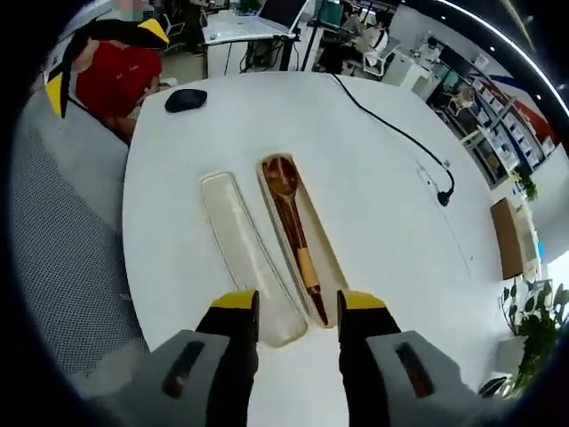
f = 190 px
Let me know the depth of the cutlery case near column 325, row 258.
about 8.9 in
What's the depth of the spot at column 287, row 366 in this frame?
about 6.3 in
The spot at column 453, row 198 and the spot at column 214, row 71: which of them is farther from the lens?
the spot at column 214, row 71
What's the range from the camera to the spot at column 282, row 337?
about 6.9 in
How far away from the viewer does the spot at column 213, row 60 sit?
about 54.1 in
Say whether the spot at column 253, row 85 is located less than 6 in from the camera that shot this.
no
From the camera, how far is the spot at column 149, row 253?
about 7.3 in
